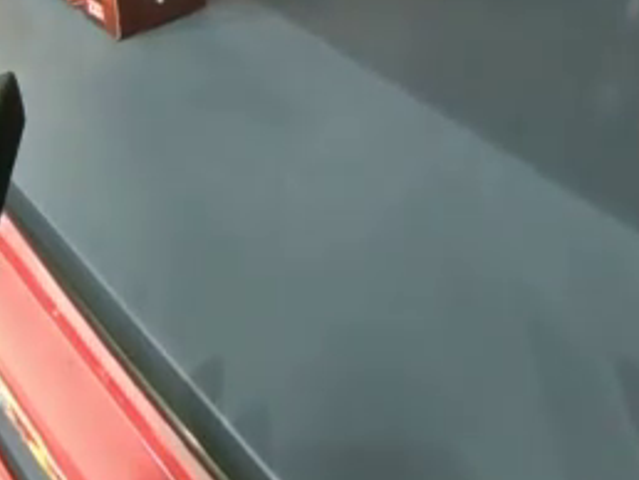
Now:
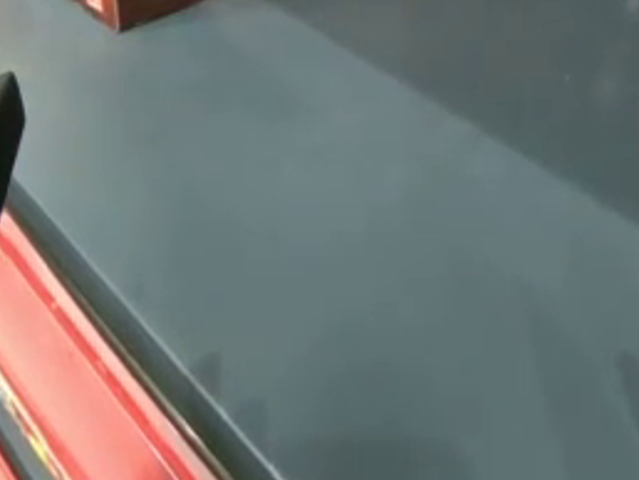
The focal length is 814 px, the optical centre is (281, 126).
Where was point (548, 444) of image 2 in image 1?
[548, 449]
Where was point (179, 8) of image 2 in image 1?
[180, 16]
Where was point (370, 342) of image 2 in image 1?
[370, 348]
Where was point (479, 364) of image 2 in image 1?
[479, 370]
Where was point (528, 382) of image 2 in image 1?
[528, 388]
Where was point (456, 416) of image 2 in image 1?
[456, 422]
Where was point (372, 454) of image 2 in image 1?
[372, 459]
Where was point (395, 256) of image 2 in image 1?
[395, 262]
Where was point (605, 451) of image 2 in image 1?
[604, 457]
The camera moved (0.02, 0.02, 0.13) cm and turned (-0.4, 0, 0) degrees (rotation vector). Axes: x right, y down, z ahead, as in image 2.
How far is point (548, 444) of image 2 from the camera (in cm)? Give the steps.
Match in image 1: (548, 449)
Lens distortion: small
Without the rotation = (548, 449) rotated by (0.4, 0, 0) degrees = (547, 442)
Disparity in y = 442 - 444 = -2 px, too small to triangulate
Estimated depth ≈ 20.1 cm
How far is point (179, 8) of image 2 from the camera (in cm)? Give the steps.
Match in image 1: (180, 16)
Lens distortion: small
Without the rotation = (180, 16) rotated by (0.4, 0, 0) degrees = (180, 10)
Disparity in y = 10 - 8 = 2 px, too small to triangulate
Estimated depth ≈ 37.3 cm
